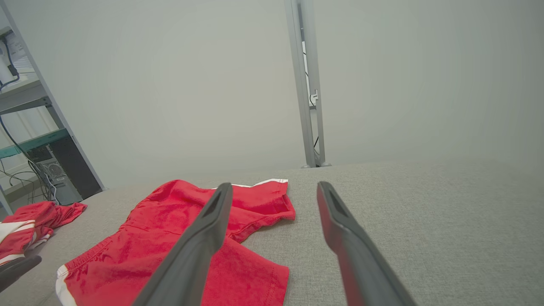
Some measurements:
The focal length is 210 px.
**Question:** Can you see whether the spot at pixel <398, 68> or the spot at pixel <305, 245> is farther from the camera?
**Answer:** spot at pixel <398, 68>

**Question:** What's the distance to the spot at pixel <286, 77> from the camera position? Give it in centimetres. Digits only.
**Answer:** 64

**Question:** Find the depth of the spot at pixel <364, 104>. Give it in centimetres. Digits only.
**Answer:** 64

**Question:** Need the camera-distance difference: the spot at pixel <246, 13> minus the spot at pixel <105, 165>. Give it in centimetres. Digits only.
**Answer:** -31

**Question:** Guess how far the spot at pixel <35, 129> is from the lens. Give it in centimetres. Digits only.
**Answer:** 114

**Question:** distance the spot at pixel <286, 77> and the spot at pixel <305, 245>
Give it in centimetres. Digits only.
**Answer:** 54

